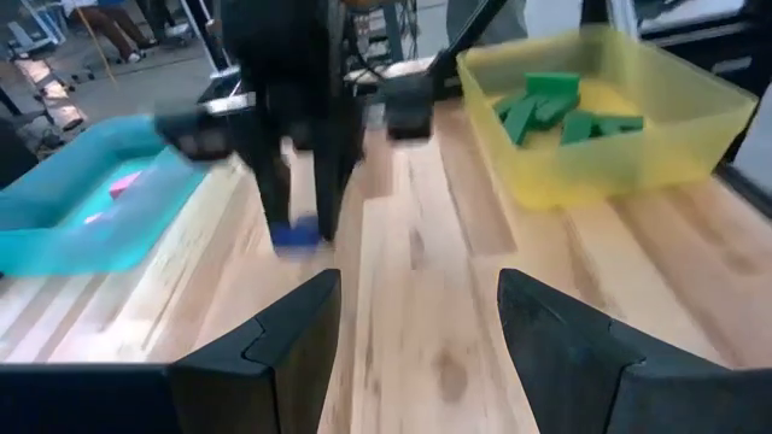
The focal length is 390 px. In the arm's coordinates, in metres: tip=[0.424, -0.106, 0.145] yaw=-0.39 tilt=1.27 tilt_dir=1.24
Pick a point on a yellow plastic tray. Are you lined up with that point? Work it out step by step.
Yellow plastic tray: pixel (639, 80)
Going straight down, the gripper lands: below the image
Error right in the image ≈ 0.247 m
Error up in the image ≈ 0.349 m
Image right, in the arm's axes = (cos(yaw), sin(yaw)) = (cos(-0.39), sin(-0.39)) = (0.925, -0.380)
Image up, in the arm's axes = (-sin(yaw), cos(yaw)) = (0.380, 0.925)
Move = error right * image right + error up * image up = 0.247 * (0.925, -0.380) + 0.349 * (0.380, 0.925) = (0.361, 0.229) m
New position = tip + move = (0.424, -0.106) + (0.361, 0.229) = (0.785, 0.123) m
Distance to move = sqrt(0.361^2 + 0.229^2) = 0.428 m
Lined up (within 0.02 m)? 0.428 >= 0.02, so no
